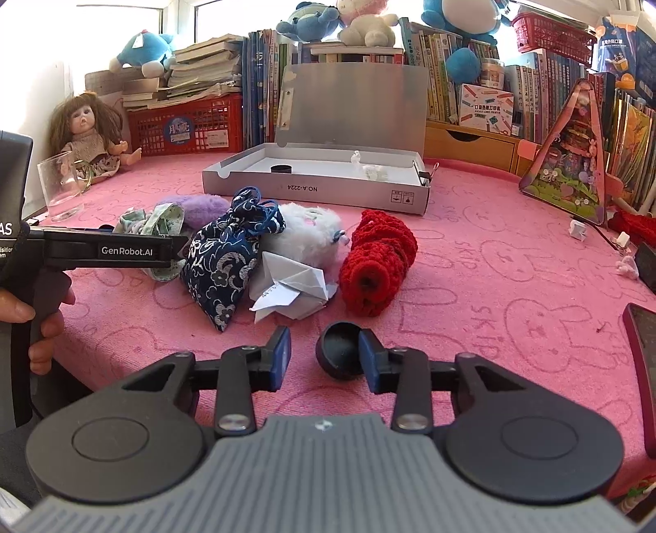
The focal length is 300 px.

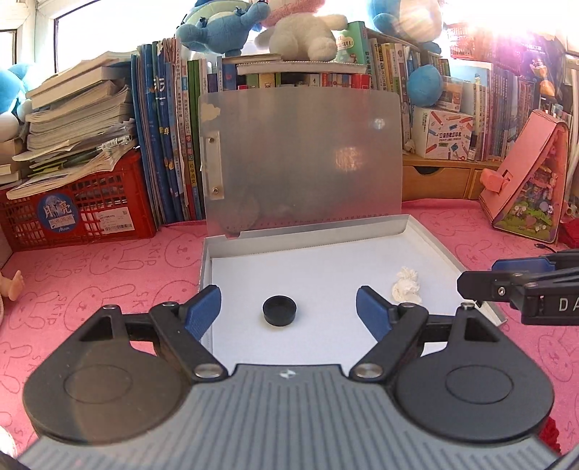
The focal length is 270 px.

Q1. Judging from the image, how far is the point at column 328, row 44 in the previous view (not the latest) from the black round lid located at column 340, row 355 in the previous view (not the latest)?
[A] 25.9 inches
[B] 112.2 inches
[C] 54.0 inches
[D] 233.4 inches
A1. [A] 25.9 inches

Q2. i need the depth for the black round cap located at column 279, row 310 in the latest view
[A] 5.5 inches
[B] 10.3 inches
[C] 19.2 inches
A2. [B] 10.3 inches

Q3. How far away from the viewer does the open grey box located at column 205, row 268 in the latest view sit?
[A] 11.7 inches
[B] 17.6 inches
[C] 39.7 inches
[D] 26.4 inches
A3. [A] 11.7 inches

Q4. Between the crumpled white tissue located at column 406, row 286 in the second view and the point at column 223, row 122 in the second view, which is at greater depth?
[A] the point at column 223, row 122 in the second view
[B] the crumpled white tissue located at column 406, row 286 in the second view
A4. [A] the point at column 223, row 122 in the second view

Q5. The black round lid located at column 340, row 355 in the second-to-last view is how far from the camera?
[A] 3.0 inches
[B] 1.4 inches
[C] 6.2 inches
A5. [C] 6.2 inches

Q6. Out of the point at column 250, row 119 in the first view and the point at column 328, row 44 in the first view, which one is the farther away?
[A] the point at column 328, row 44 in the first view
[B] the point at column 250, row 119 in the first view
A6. [B] the point at column 250, row 119 in the first view

